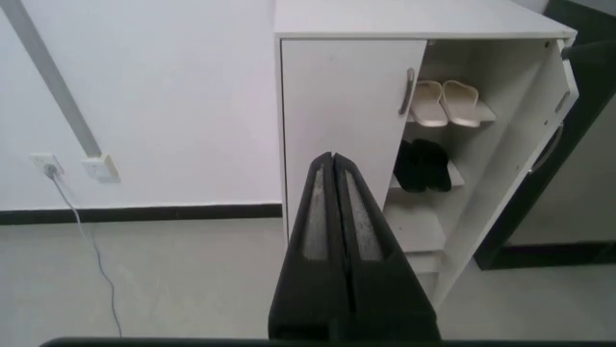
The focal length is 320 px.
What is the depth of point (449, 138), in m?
1.00
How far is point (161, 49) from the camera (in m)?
0.81
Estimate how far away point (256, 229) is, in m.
1.22
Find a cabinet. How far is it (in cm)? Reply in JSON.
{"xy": [347, 115], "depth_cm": 63.0}
